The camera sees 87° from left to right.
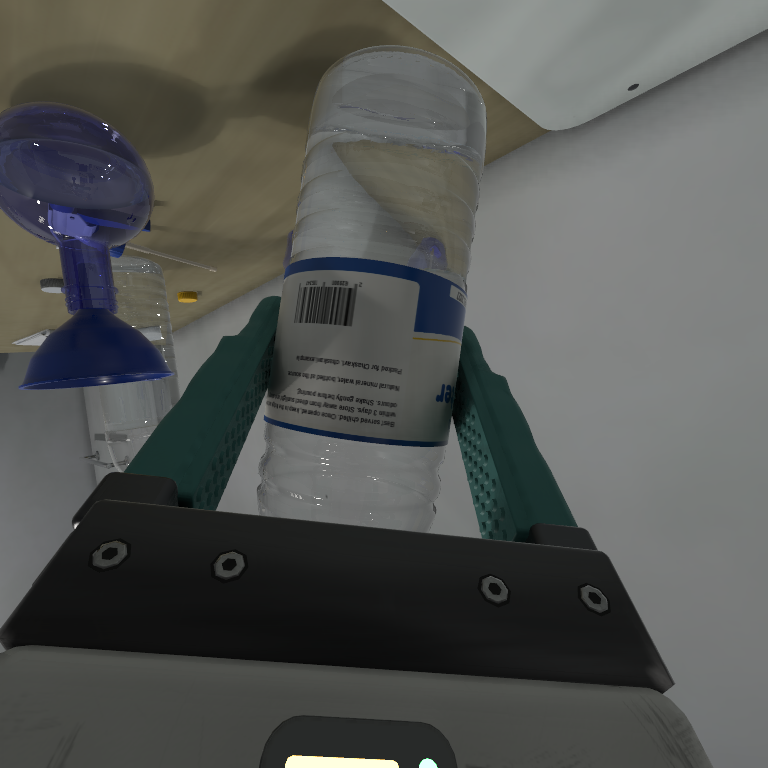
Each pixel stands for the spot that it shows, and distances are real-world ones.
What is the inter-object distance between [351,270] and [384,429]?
44 millimetres

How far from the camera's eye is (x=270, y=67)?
242 millimetres

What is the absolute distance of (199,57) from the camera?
0.750ft

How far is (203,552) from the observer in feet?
0.181

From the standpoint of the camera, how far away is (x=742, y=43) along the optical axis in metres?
0.263

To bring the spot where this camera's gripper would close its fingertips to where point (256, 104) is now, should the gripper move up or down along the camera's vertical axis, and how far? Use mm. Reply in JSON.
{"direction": "up", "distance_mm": 165}

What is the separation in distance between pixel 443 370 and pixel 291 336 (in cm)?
4.6

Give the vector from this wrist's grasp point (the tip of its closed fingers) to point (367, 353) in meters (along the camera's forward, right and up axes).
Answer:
(-0.057, 0.002, -0.014)

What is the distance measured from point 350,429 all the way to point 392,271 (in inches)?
1.75

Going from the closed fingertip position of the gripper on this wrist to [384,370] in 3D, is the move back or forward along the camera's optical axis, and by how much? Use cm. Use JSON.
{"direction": "back", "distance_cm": 5.6}

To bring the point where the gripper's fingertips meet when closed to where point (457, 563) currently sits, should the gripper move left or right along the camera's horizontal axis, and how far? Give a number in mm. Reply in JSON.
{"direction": "right", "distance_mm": 17}

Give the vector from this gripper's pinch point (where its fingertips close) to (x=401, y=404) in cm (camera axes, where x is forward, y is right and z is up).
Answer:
(-5.4, 1.1, -2.8)

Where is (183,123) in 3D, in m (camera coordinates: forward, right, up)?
(0.280, -0.138, 0.180)

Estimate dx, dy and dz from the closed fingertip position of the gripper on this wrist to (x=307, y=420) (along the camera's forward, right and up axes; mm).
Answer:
(-55, -15, -32)

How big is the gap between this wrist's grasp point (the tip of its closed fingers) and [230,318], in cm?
72.8

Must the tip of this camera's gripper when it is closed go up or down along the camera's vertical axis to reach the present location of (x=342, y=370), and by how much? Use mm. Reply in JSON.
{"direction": "down", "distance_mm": 19}

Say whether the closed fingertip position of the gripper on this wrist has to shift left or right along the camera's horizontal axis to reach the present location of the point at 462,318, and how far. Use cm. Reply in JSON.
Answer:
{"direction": "right", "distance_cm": 3.2}

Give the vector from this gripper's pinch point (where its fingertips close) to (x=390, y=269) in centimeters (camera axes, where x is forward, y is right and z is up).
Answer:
(-5.6, 0.8, 0.9)

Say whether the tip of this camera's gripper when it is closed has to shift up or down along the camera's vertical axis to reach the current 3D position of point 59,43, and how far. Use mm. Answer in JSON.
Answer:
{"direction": "up", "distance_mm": 153}

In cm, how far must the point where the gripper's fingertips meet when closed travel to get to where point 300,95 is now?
20.3
